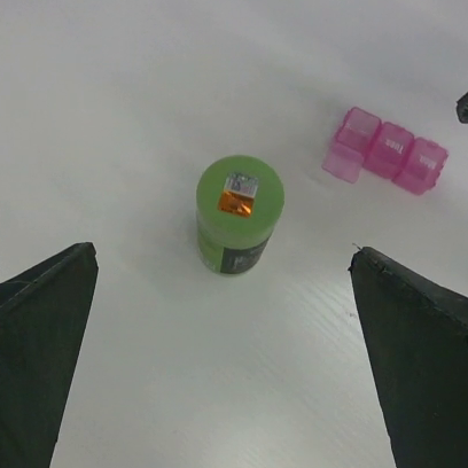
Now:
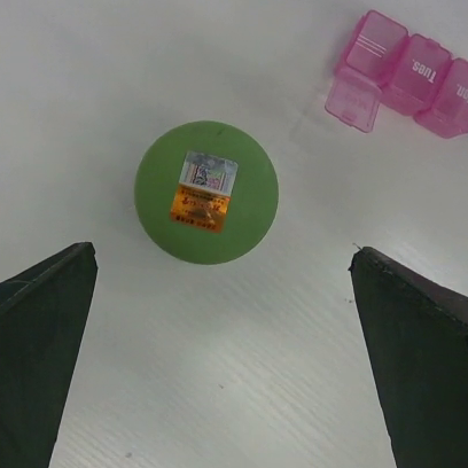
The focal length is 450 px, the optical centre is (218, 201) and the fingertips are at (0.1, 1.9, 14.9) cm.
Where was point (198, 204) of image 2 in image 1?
[235, 201]
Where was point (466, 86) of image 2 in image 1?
[426, 156]
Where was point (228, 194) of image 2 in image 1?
[253, 196]
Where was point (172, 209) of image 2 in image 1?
[219, 204]
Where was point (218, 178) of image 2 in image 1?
[247, 187]
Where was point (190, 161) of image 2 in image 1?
[230, 177]
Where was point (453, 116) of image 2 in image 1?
[419, 176]
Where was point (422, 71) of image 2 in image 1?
[393, 146]
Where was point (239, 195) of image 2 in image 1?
[259, 198]
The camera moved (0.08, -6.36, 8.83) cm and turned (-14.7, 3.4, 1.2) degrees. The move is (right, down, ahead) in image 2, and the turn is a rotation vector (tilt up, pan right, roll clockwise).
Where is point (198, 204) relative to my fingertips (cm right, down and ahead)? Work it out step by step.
Match in image 1: (235, 201)
Lens distortion: small
With the camera's turn undone = (235, 201) rotated by (14.7, -3.4, -1.2) degrees = (207, 83)
Shift in y = 83 - 204 = -121 px
Pixels from centre = 83 - 201 = -118 px
Depth = (focal length · move down - pixels from centre · move ahead) / shift = (450 · (-6.36) - (-118) · 8.83) / (-121) = (-2862 - (-1041.94)) / (-121) = -1820.06 / (-121) = 15.0 cm
Right of the camera = (x - centre x) · depth / focal length = (198 - 218) · 15.0 / 450 = -0.7 cm
Down from the camera = (y - centre y) · depth / focal length = (204 - 201) · 15.0 / 450 = 0.1 cm
Offset = (right, down, depth) - fingertips = (-0.7, 0.1, 15.0) - (0.1, 1.9, 14.9) = (-0.8, -1.8, 0.1) cm
Is that point where the fingertips would close? maybe
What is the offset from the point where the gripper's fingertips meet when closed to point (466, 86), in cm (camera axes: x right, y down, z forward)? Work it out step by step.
Match in image 1: (426, 156)
Lens distortion: small
With the camera's turn undone = (426, 156) rotated by (14.7, -3.4, -1.2) degrees = (404, 32)
Shift in x = 404 - 466 = -62 px
Pixels from centre = 404 - 218 = 186 px
Depth = (focal length · move right - pixels from centre · move ahead) / shift = (450 · 0.08 - 186 · 8.83) / (-62) = (36 - 1642.38) / (-62) = -1606.38 / (-62) = 25.9 cm
Right of the camera ≈ 14.5 cm
Down from the camera ≈ -6.7 cm
Offset = (right, down, depth) - fingertips = (14.5, -6.7, 25.9) - (0.1, 1.9, 14.9) = (14.4, -8.6, 11.0) cm
Is that point where the fingertips would close? no
